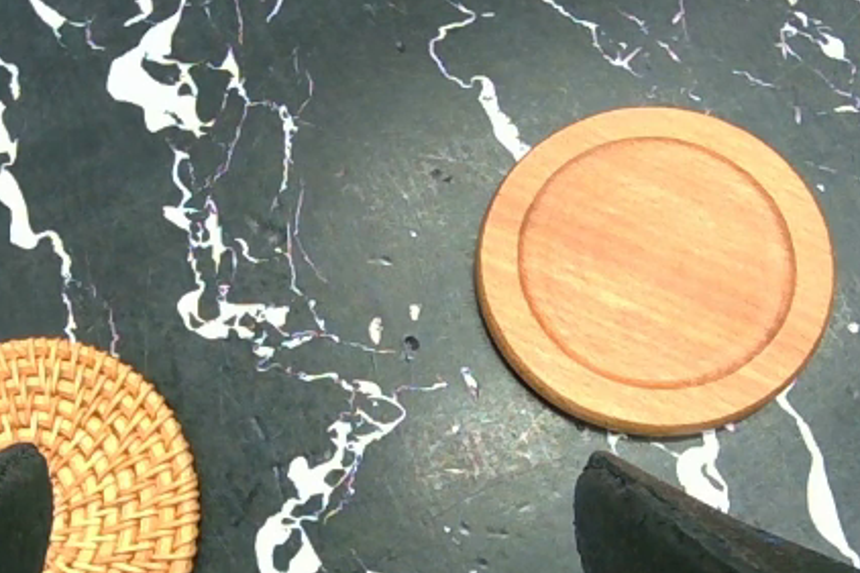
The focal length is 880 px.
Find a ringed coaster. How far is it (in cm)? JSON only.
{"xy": [655, 243], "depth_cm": 22.9}
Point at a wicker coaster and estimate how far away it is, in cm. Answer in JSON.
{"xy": [43, 394], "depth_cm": 24.0}
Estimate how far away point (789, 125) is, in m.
0.239
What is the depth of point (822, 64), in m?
0.243
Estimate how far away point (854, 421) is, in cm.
21.7
